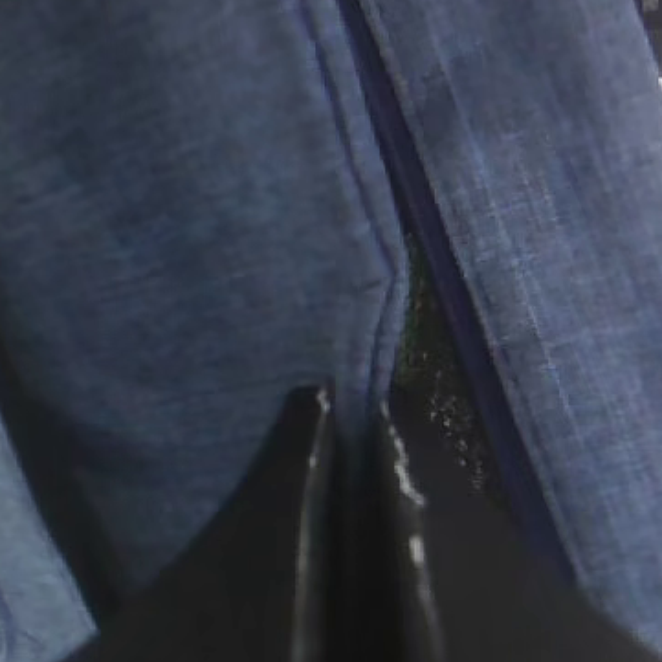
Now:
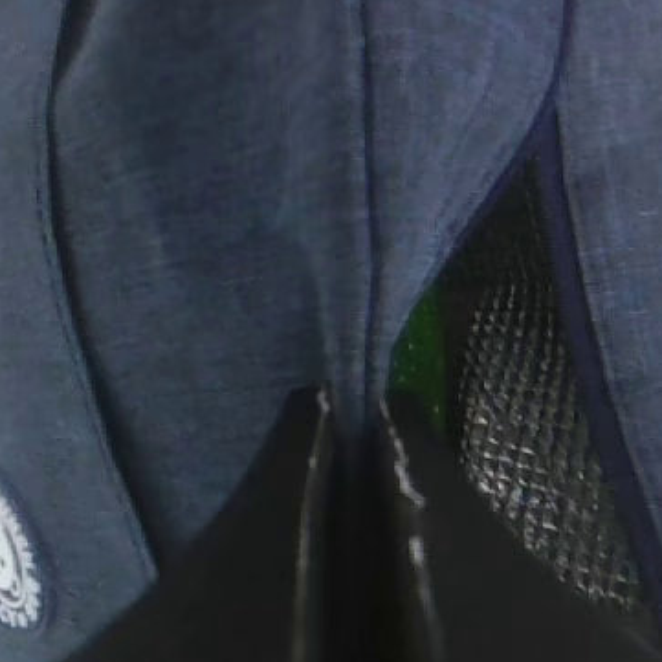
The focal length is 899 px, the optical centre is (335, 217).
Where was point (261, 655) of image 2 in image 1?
on the gripper
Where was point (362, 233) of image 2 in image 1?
moved
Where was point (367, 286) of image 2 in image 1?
moved
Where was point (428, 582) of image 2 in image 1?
on the gripper
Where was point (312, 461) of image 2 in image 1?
on the gripper
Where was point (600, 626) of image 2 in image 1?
on the gripper
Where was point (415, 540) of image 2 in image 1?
on the gripper
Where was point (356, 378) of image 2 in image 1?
moved
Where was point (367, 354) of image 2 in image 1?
moved
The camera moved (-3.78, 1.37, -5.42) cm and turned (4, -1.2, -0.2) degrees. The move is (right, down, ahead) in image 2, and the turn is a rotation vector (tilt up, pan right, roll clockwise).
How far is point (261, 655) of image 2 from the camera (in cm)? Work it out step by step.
Same point in image 1: it moves with the camera, so can't triangulate
Estimated depth ≈ 6.8 cm
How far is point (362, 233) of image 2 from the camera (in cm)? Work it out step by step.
Same point in image 1: it moved, so can't triangulate
Estimated depth ≈ 10.6 cm
